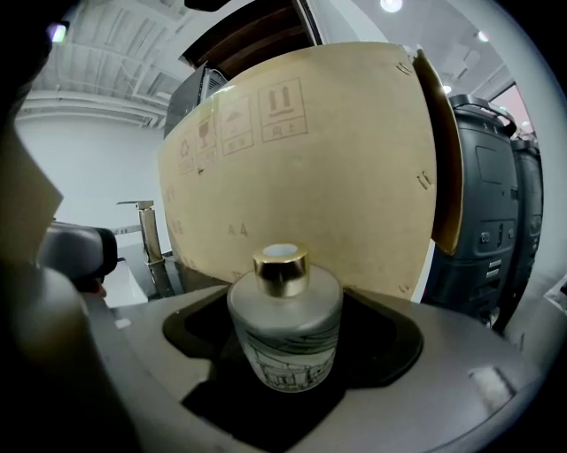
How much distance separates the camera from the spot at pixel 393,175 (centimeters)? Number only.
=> 9.9
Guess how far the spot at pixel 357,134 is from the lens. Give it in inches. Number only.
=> 3.9
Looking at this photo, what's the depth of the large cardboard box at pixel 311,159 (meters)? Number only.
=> 0.119
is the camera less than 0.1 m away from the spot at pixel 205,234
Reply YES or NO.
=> NO.
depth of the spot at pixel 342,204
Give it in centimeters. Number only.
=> 12.1
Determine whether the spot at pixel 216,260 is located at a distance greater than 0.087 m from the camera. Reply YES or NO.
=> YES.
